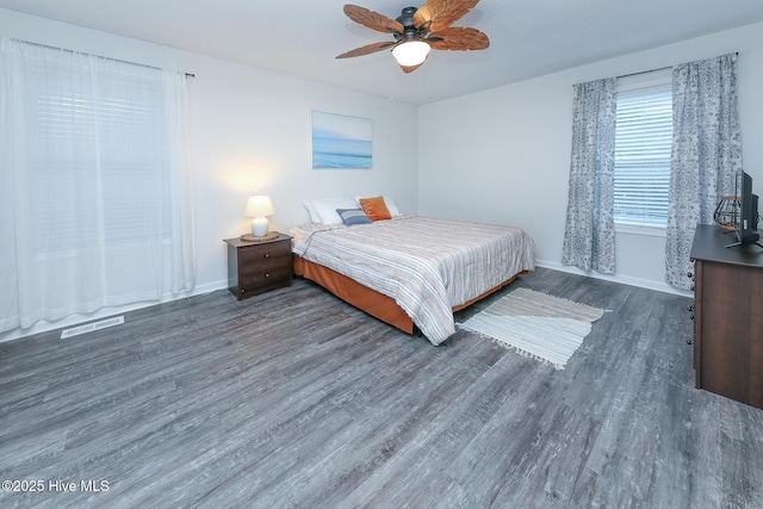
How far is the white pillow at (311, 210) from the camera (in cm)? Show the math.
Opposite edges: (306, 200), (316, 223)
True span ≈ 33.2 cm
Apparent span = √((316 − 306)² + (223 − 200)²) = 25 px
Focal length ≈ 340 px
Depth = focal length × true span / apparent span = 340 × 33.2 / 25 = 451.5 cm
